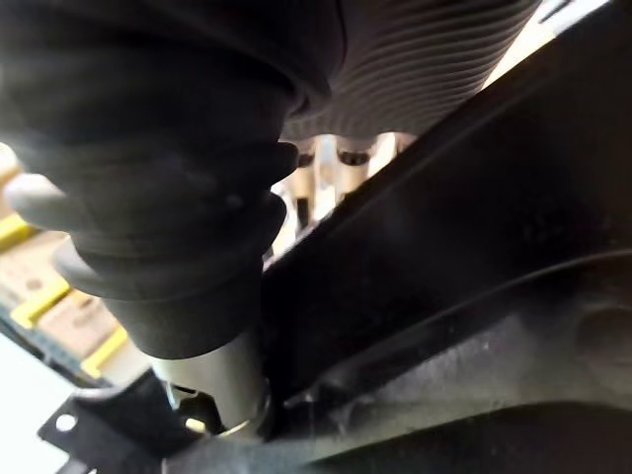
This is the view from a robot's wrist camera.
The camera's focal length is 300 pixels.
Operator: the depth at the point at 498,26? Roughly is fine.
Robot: Close to 0.09 m.
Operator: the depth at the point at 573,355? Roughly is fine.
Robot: Close to 0.07 m.
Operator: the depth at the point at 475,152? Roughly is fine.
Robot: Close to 0.06 m.
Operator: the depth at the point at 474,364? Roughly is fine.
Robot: Close to 0.08 m.
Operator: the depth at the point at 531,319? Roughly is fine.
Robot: Close to 0.12 m.
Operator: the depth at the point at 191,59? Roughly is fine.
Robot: Close to 0.05 m.
